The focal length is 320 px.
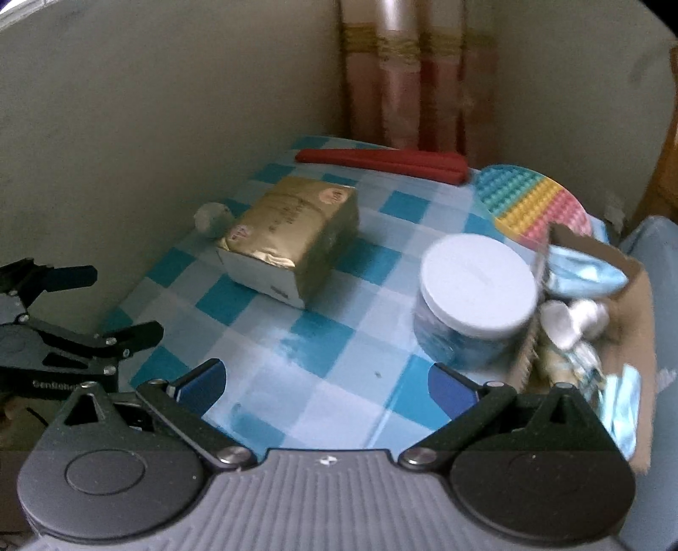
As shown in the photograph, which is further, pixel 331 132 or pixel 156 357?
pixel 331 132

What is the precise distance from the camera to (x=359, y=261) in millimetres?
338

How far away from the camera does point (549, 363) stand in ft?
0.72

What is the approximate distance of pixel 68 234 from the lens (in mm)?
243

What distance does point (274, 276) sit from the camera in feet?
0.92

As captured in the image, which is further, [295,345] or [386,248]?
[386,248]

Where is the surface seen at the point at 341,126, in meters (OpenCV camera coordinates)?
(0.026, -0.374, 0.648)

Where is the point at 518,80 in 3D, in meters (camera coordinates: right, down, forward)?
(0.607, -0.679, 0.715)

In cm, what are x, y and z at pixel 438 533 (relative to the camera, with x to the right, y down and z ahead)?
(1.8, 4.0, 3.9)

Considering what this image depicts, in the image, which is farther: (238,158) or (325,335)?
(238,158)

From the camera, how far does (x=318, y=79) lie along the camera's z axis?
50.6cm

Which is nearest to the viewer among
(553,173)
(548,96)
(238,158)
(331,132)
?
(238,158)

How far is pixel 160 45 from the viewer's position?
23.5 cm

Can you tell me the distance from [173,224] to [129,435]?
1.221 feet

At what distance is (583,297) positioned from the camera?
0.698ft

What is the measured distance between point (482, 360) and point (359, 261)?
16.5 cm

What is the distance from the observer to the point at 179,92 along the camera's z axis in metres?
0.29

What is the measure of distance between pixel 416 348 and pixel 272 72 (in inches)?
17.74

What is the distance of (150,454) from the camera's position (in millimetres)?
55

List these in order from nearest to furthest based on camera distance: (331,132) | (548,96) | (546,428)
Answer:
(546,428)
(331,132)
(548,96)

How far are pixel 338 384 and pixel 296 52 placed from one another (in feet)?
1.70

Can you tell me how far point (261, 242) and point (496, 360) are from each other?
23.8 centimetres

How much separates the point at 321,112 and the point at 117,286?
0.49m
